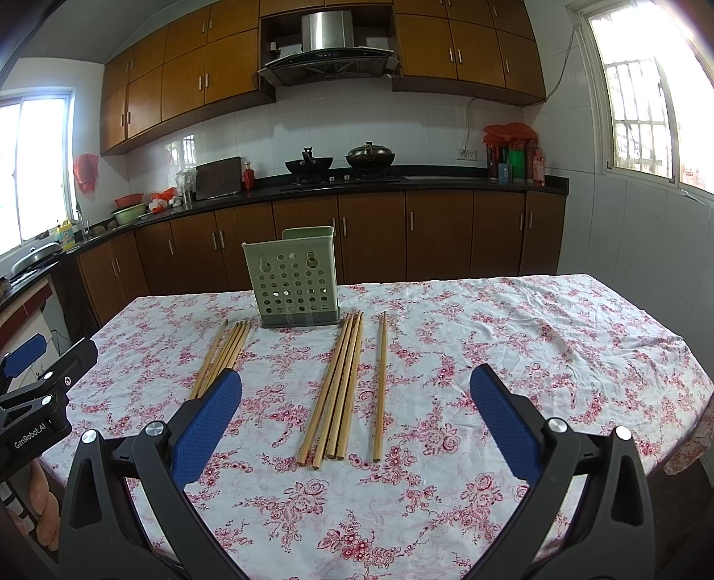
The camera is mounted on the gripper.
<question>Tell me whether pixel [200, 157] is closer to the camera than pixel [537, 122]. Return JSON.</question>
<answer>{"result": false}</answer>
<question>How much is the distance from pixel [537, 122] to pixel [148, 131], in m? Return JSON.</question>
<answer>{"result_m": 2.92}</answer>
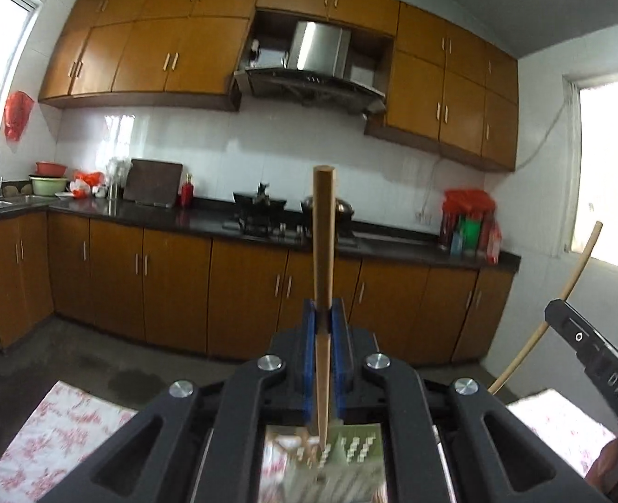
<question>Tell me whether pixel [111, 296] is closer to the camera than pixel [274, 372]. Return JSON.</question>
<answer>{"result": false}</answer>
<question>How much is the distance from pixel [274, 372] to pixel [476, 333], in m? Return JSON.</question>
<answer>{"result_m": 1.96}</answer>
